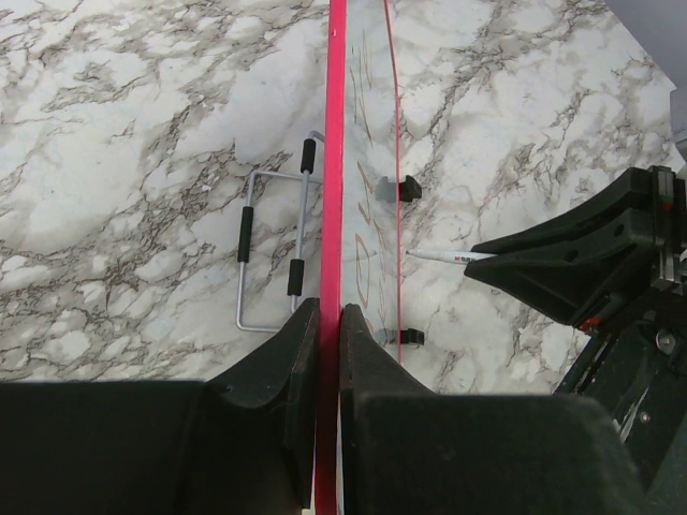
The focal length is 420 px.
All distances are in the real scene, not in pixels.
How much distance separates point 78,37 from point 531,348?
1.805ft

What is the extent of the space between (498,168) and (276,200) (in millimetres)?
269

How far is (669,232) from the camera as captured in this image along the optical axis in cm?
22.0

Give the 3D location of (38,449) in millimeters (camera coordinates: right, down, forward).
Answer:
(-23, 14, 31)

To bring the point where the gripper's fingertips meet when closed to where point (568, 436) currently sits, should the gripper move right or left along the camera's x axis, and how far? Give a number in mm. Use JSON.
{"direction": "right", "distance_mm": 24}

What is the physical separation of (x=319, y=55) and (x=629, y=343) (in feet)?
1.615

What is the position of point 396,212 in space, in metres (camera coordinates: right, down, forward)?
(0.047, -0.047, 0.397)

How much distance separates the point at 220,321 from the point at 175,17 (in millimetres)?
310

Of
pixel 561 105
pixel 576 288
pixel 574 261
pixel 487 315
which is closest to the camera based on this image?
pixel 574 261

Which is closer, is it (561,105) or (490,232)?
(490,232)

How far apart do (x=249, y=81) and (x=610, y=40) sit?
0.538 metres

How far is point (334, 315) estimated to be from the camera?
0.414ft

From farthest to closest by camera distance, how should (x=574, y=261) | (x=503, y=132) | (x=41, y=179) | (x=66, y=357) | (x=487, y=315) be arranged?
1. (x=503, y=132)
2. (x=487, y=315)
3. (x=41, y=179)
4. (x=66, y=357)
5. (x=574, y=261)

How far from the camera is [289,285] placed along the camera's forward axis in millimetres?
392

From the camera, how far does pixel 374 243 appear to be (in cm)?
22.9

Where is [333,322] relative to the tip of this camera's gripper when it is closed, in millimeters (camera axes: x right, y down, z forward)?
(2, -1, -25)

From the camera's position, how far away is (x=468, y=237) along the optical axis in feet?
1.522

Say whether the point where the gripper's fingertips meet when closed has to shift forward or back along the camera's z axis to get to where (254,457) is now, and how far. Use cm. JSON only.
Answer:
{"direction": "back", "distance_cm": 10.2}

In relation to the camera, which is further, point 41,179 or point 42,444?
point 41,179

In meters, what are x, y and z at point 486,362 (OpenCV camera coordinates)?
(0.146, 0.104, 0.438)

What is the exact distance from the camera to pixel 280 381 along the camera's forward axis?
0.079 meters

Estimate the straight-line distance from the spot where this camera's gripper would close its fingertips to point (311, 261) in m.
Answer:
0.260

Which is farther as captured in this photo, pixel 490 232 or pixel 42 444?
pixel 490 232

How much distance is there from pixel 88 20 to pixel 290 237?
0.920 ft

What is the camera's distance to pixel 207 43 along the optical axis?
42.4cm

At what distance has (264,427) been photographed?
0.149 ft

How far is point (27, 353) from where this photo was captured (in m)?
0.324
